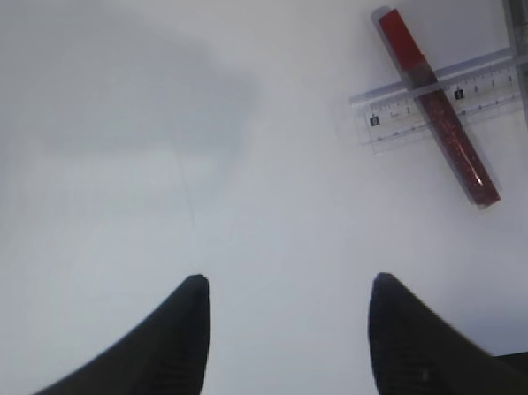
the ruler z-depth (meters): 0.253
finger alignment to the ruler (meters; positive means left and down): -0.111, -0.038
